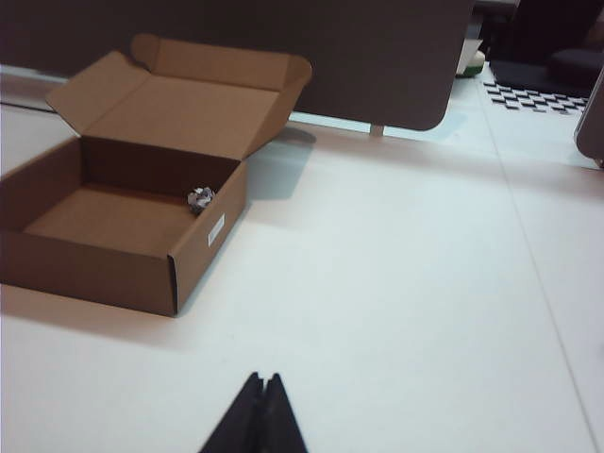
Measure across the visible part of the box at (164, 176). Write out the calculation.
Physical size ≈ 21.9 cm
Opposite edges: (76, 130), (239, 215)
Size in pixels = √((239 − 76)² + (215 − 130)²) = 184 px
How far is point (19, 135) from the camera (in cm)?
62.2
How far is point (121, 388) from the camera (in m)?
0.301
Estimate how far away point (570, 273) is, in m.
0.455
